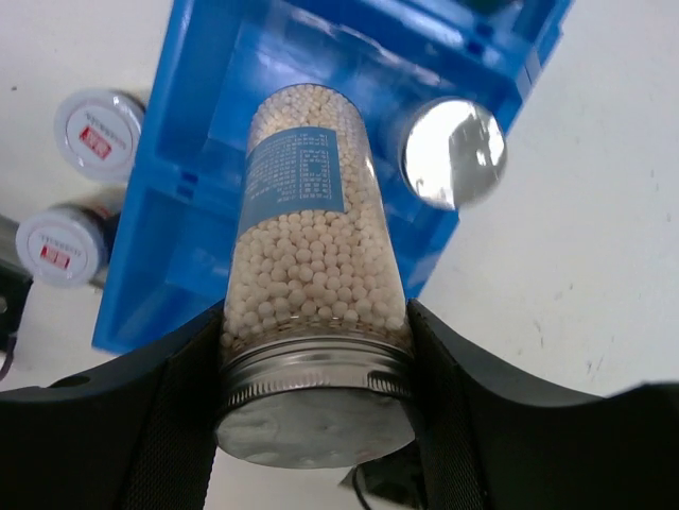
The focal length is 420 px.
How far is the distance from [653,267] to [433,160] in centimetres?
33.8

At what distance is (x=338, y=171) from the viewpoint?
153mm

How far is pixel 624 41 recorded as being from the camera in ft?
1.122

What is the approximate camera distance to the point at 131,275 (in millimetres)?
312

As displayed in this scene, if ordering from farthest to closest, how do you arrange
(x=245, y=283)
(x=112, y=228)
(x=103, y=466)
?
1. (x=112, y=228)
2. (x=245, y=283)
3. (x=103, y=466)

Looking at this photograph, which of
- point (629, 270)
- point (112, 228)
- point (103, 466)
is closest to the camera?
point (103, 466)

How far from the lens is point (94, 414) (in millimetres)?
63

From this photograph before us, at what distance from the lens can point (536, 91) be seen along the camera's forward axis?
0.356m

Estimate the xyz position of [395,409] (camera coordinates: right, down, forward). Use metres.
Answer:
(0.014, 0.037, 0.103)

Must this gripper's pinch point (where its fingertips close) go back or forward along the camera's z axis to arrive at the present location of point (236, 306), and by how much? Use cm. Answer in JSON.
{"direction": "back", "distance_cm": 3.1}

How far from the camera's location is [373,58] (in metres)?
0.342

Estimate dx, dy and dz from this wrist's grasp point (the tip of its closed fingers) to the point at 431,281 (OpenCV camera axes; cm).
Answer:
(10.0, 0.3, 27.4)

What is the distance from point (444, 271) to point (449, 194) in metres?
0.196

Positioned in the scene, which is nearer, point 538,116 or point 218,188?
point 218,188

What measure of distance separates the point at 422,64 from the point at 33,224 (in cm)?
31.8

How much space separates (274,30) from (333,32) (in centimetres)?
4.8

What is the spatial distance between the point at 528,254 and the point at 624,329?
0.151 meters

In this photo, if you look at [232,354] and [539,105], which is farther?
[539,105]

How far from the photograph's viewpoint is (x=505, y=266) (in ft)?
1.374

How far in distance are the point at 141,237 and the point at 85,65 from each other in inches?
6.58

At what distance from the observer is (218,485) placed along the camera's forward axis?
0.527 meters

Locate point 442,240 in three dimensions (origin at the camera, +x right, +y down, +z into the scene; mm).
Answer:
(87, -17, 350)

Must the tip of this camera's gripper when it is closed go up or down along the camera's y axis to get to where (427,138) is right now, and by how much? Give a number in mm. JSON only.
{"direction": "up", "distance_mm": 83}

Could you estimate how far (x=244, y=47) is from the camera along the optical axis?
0.337 meters

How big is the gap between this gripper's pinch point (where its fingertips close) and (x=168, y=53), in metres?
0.192

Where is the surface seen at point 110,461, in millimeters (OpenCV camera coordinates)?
(-38, 33, 68)

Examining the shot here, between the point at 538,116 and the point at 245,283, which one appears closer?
the point at 245,283
